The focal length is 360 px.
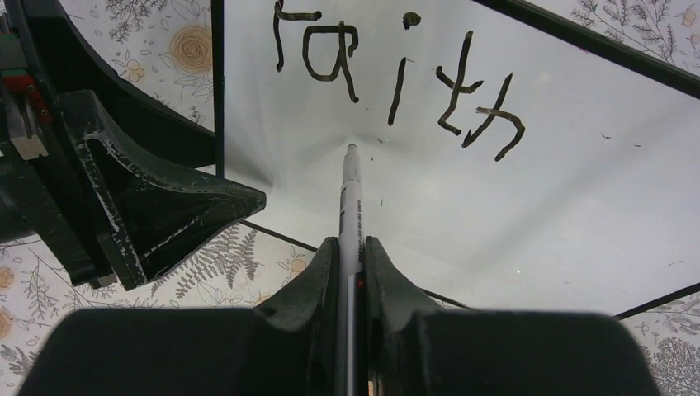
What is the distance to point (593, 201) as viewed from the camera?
18.3cm

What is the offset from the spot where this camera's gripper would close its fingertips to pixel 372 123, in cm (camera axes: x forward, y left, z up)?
(3.2, -1.0, 5.8)

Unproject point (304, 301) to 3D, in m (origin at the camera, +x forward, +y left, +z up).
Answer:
(0.081, 0.011, -0.023)

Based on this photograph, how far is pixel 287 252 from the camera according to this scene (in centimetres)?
30.5

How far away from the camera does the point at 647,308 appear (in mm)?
233

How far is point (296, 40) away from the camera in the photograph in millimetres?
157

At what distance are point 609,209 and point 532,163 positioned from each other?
5.2 cm

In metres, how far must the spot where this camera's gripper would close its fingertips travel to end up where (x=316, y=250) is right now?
0.14

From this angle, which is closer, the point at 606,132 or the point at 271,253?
the point at 606,132

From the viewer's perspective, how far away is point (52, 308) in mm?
299

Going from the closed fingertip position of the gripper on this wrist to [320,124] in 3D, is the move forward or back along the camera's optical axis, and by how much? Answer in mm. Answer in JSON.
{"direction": "forward", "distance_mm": 40}

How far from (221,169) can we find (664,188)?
248 mm

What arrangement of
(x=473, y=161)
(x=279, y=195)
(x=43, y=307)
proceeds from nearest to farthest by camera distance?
(x=473, y=161)
(x=279, y=195)
(x=43, y=307)

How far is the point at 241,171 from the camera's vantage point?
0.23 m

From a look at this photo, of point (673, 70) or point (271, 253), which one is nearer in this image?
point (673, 70)

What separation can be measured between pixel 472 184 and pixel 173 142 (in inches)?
6.82

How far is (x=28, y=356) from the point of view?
0.30 meters

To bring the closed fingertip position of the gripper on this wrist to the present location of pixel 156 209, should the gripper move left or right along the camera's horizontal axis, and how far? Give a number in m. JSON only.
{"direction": "left", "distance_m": 0.094}

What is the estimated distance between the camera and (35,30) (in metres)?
0.14

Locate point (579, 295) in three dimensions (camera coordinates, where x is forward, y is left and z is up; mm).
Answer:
(244, -156, -65)

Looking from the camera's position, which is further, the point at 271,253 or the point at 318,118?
the point at 271,253

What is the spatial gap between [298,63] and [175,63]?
0.18 metres

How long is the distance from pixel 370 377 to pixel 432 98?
12.3cm

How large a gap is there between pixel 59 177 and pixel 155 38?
0.680ft

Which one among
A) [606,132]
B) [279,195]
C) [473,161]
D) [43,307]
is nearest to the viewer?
[606,132]

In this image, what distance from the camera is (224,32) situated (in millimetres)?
163

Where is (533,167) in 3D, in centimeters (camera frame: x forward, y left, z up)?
(17.8, -9.0, 1.8)
